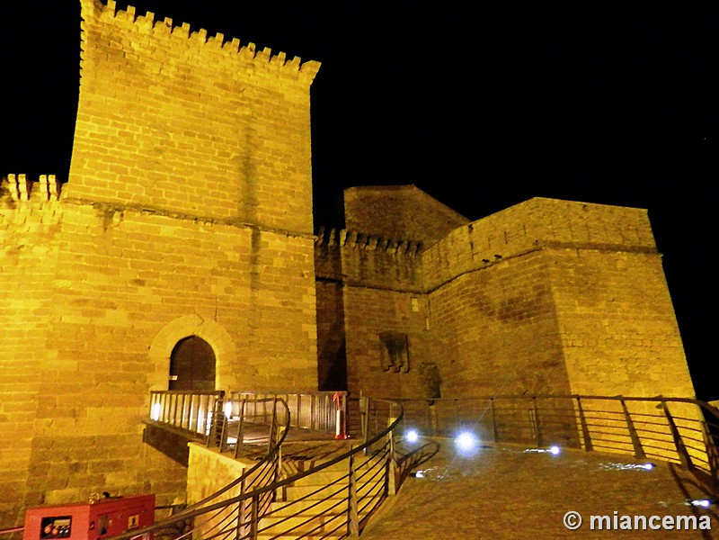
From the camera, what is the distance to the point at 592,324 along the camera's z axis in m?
12.0

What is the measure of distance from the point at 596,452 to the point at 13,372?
1128 cm

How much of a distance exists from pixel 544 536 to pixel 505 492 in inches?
54.0

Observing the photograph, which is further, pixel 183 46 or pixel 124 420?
pixel 183 46

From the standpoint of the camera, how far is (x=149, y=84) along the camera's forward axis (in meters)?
10.9

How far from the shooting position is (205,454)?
6.41 m

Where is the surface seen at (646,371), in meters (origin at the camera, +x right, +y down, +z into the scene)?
(7.29, 2.57, 11.92)

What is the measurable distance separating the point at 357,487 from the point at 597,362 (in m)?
8.57

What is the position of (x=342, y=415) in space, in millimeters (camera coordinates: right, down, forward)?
(-236, 2056, 6652)

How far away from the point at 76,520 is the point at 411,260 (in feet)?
41.0

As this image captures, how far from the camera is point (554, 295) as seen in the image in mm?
12117

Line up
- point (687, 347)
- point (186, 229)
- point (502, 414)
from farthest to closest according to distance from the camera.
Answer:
point (687, 347), point (502, 414), point (186, 229)

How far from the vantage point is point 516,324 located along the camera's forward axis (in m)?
12.9

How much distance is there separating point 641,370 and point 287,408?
1026 centimetres

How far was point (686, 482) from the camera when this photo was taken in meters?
5.52

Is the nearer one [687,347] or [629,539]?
[629,539]

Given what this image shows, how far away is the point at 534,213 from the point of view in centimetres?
1316

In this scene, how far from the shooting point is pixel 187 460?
8.97 meters

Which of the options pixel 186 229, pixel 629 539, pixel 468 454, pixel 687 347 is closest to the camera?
pixel 629 539

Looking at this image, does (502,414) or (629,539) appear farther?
(502,414)

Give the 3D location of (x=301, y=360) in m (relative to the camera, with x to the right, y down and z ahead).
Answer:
(-1.31, 2.04, 10.59)

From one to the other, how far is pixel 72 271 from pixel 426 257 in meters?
11.3

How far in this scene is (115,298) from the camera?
364 inches
